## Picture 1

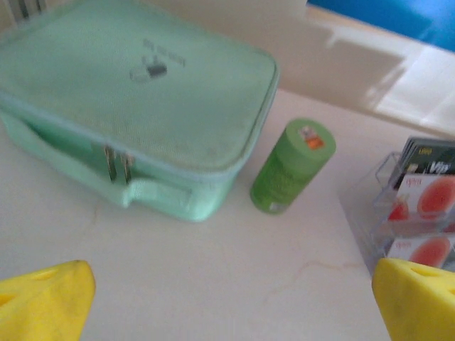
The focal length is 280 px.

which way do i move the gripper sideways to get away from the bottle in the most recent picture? left
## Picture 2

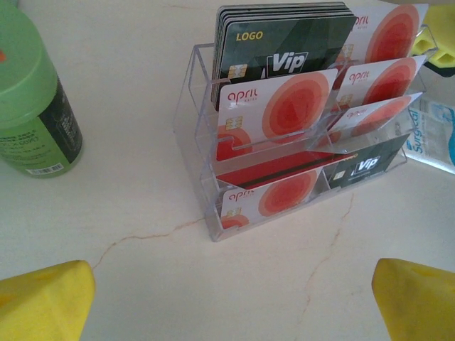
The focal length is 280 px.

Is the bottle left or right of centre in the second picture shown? left
